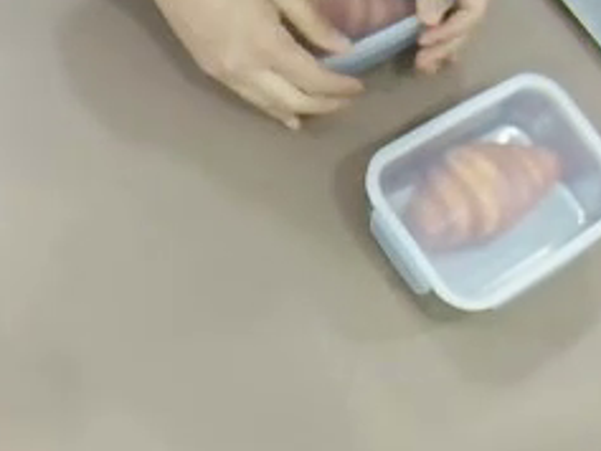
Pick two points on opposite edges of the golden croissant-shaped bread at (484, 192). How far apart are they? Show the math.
Real span ~ 7.1 cm
Edges: (445, 153), (513, 221)
Apparent span = sqrt((513 - 445)**2 + (221 - 153)**2) = 96 px
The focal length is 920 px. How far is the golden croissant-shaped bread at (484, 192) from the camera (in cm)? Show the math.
Depth = focal length * real span / apparent span = 920 * 7.1 / 96 = 68.0 cm
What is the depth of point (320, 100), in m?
0.64
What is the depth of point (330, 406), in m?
0.63
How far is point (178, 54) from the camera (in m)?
0.70
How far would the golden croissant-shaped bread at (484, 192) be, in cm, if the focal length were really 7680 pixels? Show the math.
Depth = focal length * real span / apparent span = 7680 * 7.1 / 96 = 568.0 cm
